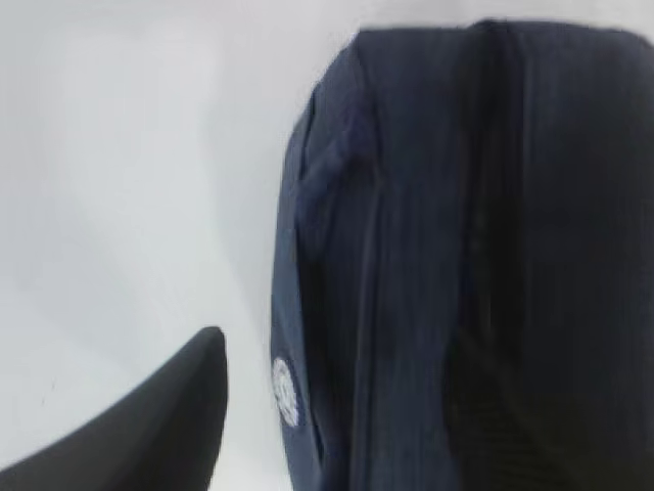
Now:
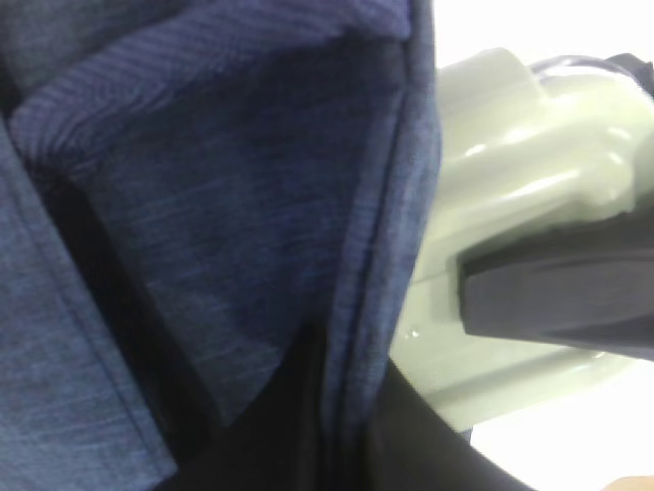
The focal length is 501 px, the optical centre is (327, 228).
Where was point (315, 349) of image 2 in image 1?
on the gripper
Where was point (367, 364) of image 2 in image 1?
on the gripper
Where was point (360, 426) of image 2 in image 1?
on the gripper
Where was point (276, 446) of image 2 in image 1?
on the gripper
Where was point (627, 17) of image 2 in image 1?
out of view
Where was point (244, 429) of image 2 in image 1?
on the gripper
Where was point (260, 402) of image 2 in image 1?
on the gripper
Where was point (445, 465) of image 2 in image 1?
on the gripper
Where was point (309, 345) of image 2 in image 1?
on the gripper
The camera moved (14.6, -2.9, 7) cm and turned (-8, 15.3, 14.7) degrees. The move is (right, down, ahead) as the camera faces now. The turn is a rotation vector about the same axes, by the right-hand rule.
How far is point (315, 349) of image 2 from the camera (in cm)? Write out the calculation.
Match in image 1: it moves with the camera, so can't triangulate
Depth: about 10.2 cm
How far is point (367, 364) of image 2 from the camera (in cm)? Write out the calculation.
Match in image 1: it moves with the camera, so can't triangulate
Depth: about 9.5 cm
